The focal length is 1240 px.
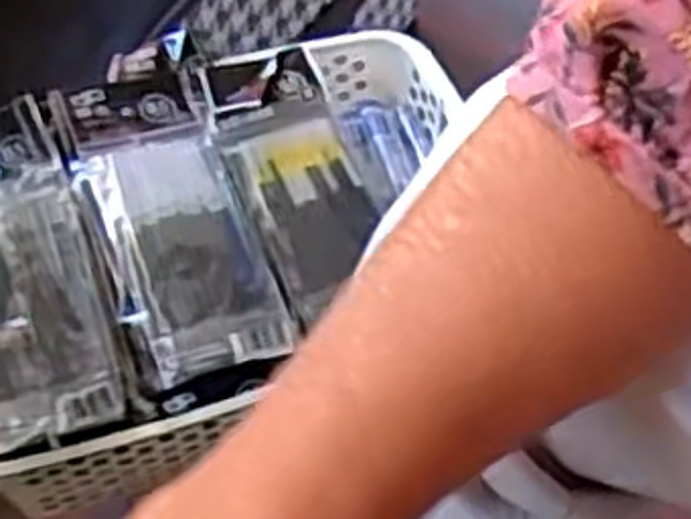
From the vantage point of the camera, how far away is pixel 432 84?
0.69 metres

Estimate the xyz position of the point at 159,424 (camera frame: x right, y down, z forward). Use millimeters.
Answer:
(-83, 74, 578)

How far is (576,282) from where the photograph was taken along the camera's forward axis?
283mm

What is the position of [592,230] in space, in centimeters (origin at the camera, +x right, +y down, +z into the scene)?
(5.7, -0.7, 28.2)

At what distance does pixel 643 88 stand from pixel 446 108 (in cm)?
40.1

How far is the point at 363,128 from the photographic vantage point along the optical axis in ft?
2.33

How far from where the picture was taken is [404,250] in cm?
29.0

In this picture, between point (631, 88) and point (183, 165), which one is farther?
point (183, 165)

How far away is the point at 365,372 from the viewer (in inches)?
10.52

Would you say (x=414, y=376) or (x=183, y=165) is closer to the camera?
(x=414, y=376)

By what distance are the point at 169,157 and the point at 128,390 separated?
0.13 metres

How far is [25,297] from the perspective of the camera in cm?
58.6

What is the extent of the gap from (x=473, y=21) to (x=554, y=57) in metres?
0.79

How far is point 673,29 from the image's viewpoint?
268 mm

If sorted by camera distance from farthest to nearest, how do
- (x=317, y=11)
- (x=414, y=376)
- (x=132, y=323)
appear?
(x=317, y=11), (x=132, y=323), (x=414, y=376)

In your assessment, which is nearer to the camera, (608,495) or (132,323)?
(608,495)

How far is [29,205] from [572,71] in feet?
1.29

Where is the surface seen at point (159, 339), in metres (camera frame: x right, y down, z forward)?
(-0.084, 0.036, 0.580)

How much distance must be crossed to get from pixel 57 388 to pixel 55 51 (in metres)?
0.59

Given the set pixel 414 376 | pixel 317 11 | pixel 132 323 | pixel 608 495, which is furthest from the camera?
pixel 317 11

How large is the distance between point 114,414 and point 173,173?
13.3 cm

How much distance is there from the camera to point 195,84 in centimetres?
68.6

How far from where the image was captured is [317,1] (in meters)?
0.88
